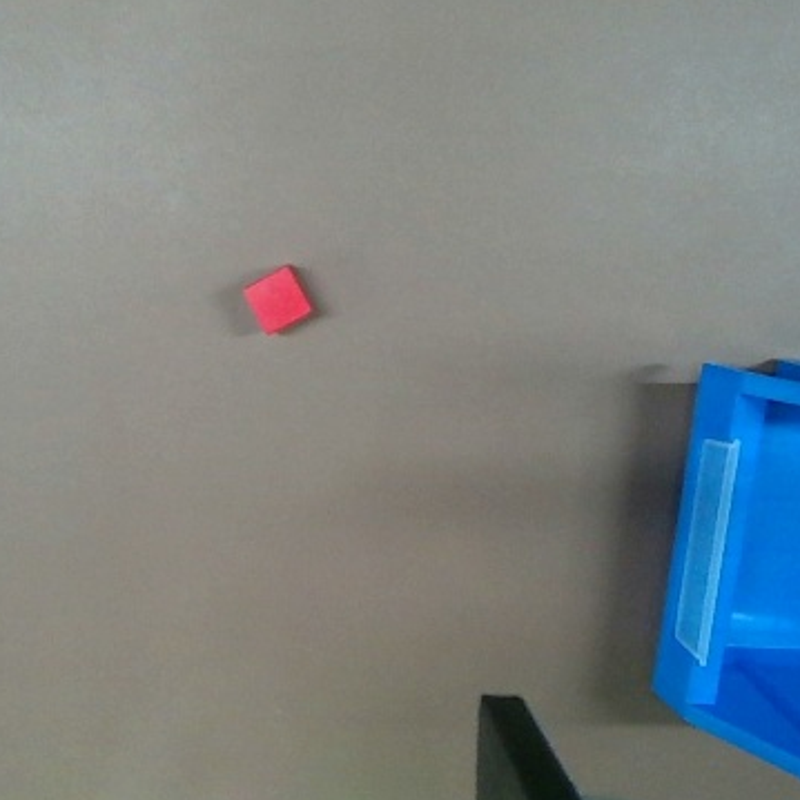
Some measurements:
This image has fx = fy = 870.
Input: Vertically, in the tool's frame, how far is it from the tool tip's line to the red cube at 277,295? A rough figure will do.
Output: 11 cm up
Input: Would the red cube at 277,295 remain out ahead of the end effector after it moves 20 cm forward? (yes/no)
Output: yes
